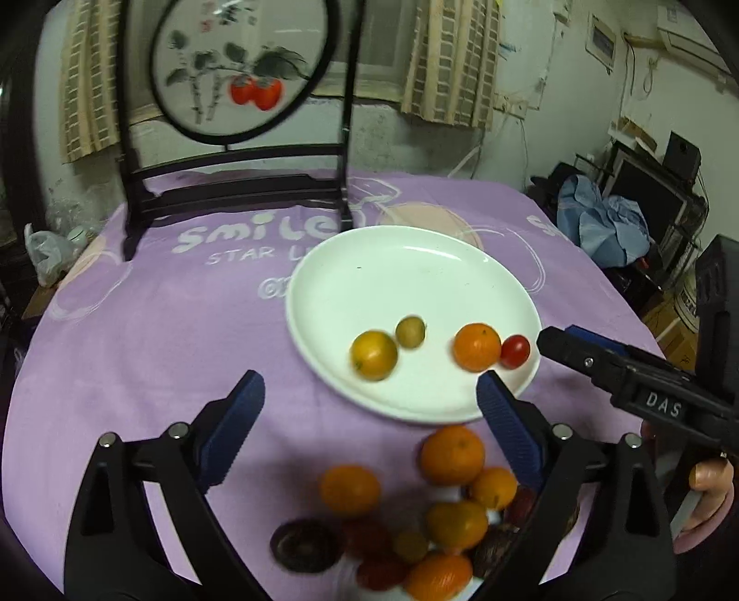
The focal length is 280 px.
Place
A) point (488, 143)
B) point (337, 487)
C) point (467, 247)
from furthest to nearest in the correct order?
point (488, 143)
point (467, 247)
point (337, 487)

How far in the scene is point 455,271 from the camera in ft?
1.12

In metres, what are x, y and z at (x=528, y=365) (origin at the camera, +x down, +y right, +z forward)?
(0.065, 0.142, 0.219)

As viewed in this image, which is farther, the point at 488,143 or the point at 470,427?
the point at 488,143

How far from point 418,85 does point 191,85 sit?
0.70 meters

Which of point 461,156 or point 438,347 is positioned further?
point 461,156

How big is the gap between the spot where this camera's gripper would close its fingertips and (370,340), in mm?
79

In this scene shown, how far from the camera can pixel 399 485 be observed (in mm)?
167

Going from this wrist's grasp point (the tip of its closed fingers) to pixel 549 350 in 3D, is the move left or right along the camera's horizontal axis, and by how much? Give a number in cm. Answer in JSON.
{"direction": "right", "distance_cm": 10.6}

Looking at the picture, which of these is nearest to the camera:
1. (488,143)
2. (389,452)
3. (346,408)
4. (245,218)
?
(389,452)

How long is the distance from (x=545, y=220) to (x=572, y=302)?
9.80 inches

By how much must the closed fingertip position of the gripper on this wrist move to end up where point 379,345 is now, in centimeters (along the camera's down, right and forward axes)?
(0.4, 0.8, 7.8)

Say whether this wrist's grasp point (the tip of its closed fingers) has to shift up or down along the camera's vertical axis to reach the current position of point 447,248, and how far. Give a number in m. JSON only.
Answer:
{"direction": "up", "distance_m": 0.092}

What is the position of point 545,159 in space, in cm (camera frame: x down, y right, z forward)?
(-64.5, 84.9, 106.2)

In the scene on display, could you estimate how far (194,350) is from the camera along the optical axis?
0.730 feet

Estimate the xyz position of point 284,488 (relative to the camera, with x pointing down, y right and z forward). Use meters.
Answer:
(0.134, -0.058, 0.156)

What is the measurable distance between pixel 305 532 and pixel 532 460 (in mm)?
141

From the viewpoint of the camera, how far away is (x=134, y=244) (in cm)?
31.5

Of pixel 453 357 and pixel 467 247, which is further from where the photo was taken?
pixel 467 247

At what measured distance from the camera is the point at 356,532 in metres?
0.12

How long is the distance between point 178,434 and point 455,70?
37.70 inches

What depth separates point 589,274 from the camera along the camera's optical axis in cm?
38.2

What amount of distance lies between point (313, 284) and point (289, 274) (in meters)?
0.04

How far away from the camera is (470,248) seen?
0.34 m

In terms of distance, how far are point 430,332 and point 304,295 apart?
12.6 cm

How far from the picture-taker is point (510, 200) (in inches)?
20.50

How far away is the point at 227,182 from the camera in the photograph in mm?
362
